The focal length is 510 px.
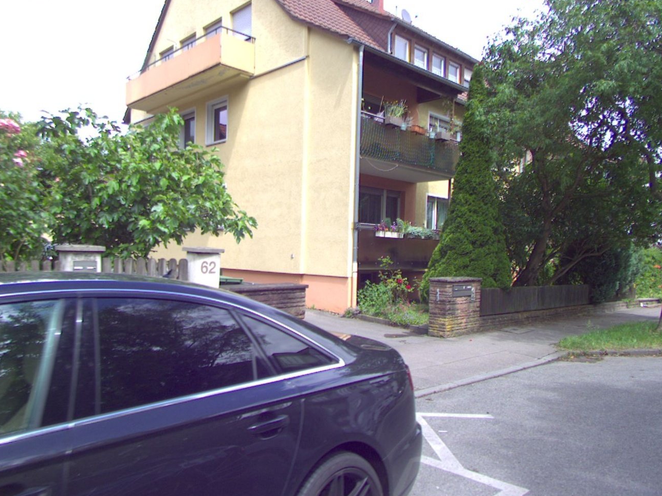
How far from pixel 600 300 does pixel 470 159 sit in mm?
7579

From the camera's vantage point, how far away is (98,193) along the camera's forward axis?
890 cm

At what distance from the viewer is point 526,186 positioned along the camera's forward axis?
15.2m

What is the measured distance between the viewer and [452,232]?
13011 mm

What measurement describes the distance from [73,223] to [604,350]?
10421 mm

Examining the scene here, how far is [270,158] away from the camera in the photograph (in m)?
14.8

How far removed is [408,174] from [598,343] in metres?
7.73

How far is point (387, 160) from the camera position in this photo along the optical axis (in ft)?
46.8

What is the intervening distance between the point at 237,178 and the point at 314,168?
3264 mm

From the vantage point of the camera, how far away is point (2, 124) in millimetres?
5624

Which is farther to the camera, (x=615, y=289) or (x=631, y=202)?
(x=615, y=289)

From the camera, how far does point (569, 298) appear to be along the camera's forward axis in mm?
15599

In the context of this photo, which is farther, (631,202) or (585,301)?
(585,301)

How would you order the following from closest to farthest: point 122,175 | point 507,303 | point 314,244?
point 122,175, point 507,303, point 314,244

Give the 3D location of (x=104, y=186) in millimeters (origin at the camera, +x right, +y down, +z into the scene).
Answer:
(-4419, -1166, 9537)

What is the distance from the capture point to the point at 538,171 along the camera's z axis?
14.9 meters

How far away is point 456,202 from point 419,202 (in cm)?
482

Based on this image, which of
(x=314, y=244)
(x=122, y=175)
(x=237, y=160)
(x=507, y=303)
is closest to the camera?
(x=122, y=175)

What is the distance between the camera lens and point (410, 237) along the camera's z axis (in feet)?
48.6

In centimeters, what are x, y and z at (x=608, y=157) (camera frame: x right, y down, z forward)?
(764, -240, 1539)

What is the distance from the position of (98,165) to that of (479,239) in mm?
8750

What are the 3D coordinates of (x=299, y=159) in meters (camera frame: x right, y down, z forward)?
(-0.89, -2.30, 13.96)

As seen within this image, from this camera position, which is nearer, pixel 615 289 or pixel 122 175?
pixel 122 175
